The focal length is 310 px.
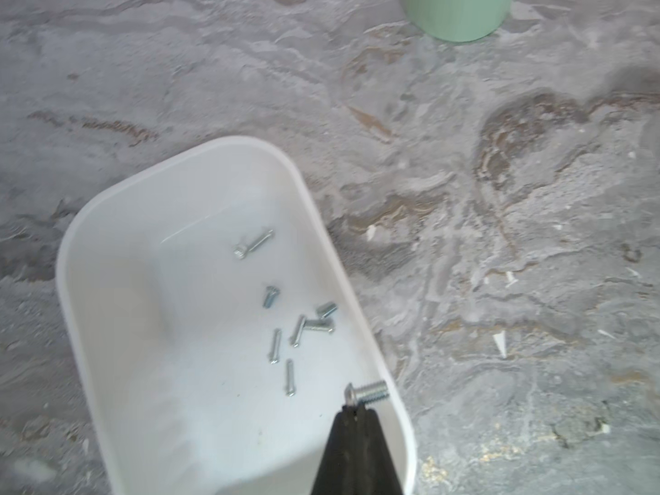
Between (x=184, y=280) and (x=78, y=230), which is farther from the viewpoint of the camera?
(x=184, y=280)

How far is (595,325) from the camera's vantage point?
223 mm

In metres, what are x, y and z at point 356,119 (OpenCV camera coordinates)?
(0.024, -0.106, 0.271)

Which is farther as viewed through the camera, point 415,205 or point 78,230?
point 415,205

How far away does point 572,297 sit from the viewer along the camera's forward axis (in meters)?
0.228

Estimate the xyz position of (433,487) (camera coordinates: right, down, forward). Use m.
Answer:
(0.075, 0.162, 0.216)

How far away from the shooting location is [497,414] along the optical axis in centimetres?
22.0

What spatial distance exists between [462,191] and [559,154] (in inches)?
3.58

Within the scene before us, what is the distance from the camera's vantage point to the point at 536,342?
0.740 ft

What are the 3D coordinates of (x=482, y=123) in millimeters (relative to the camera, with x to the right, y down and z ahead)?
(134, -102, 259)

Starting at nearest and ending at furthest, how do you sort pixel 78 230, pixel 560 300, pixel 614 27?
pixel 78 230
pixel 560 300
pixel 614 27

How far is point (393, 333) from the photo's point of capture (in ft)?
0.778

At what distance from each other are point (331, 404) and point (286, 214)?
0.142 m

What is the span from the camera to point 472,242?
0.243 m

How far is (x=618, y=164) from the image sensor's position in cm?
24.2

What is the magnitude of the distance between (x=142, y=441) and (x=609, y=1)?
50.9 cm

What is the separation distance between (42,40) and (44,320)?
24.7 cm

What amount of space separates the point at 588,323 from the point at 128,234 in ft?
1.167

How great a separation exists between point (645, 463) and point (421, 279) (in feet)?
0.665

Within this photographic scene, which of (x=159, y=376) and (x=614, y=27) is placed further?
(x=614, y=27)

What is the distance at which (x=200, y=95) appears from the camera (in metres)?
0.289

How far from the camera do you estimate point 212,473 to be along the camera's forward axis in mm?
230

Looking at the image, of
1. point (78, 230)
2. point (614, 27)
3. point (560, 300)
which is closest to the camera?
point (78, 230)
